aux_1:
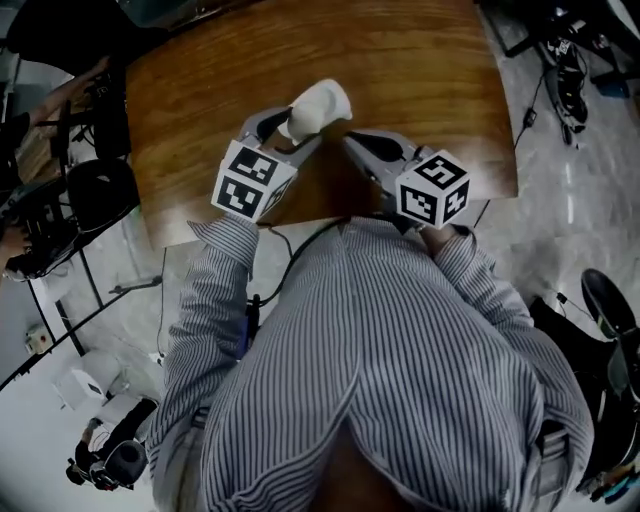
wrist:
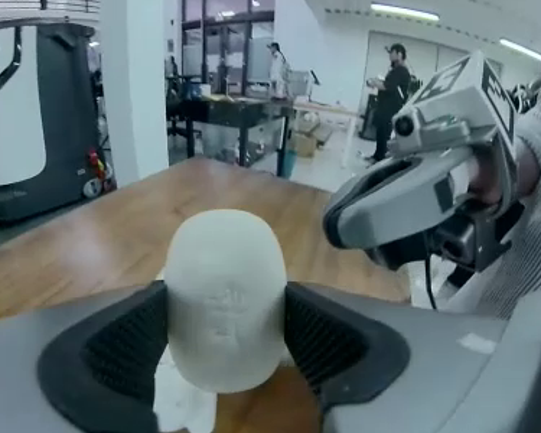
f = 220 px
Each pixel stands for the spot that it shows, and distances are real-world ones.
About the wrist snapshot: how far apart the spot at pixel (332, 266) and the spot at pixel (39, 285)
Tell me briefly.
Somewhere around 17.4 in.
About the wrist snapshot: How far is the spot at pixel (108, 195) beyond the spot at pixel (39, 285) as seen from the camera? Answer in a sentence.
Depth difference is 7.8 in.
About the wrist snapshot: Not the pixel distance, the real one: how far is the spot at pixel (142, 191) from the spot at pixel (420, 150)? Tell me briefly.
Somewhere around 19.8 in.
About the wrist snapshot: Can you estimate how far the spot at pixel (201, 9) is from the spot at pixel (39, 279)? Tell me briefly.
Just about 310.8 in.
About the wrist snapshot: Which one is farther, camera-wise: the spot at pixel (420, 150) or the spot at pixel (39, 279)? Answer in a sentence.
It would be the spot at pixel (39, 279).
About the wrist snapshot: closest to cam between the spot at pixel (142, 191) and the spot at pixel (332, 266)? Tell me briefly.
Should be the spot at pixel (332, 266).
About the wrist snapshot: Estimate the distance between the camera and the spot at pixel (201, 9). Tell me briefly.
About 179.6 in.
